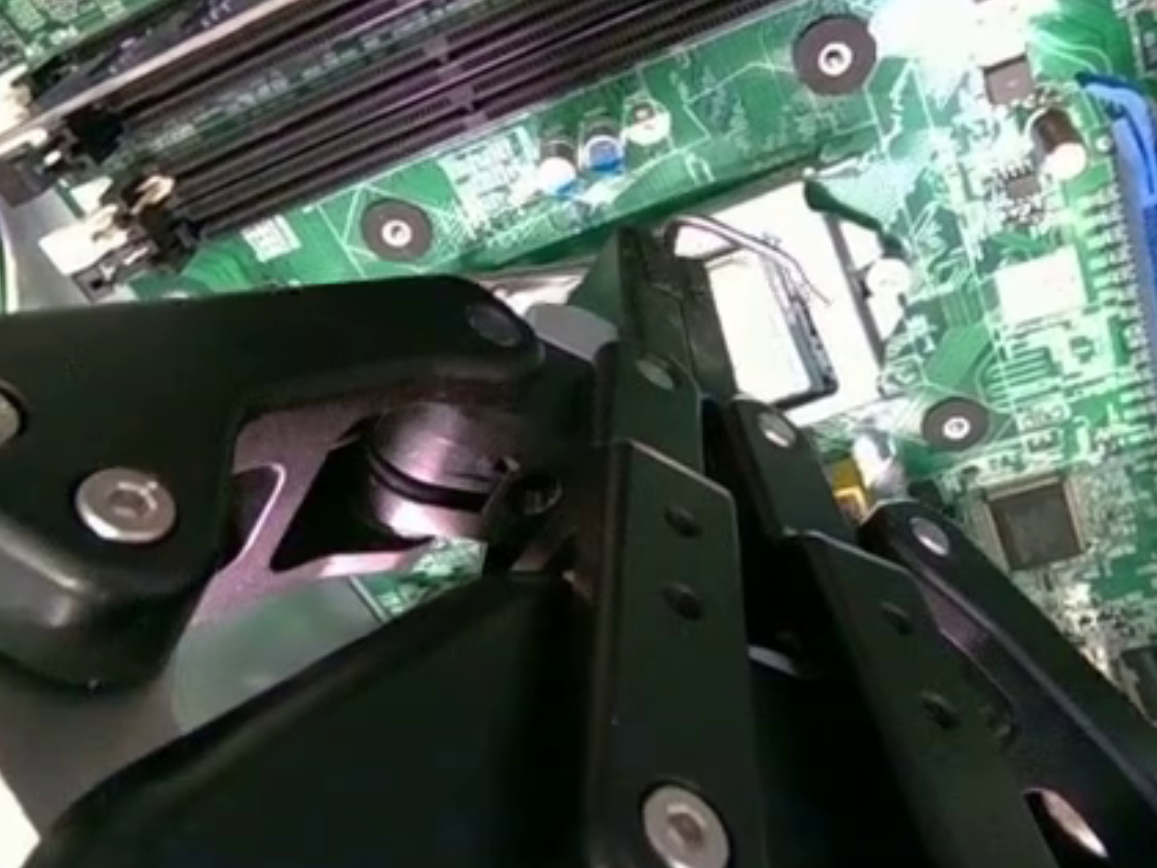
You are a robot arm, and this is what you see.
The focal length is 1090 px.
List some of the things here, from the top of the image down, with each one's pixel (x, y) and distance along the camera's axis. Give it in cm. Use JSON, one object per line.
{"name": "cylindrical capacitor", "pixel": [1061, 150], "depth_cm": 15.5}
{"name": "cylindrical capacitor", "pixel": [601, 152], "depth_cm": 17.3}
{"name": "cylindrical capacitor", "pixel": [557, 169], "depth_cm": 17.0}
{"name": "black square chip", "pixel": [1037, 527], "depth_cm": 21.0}

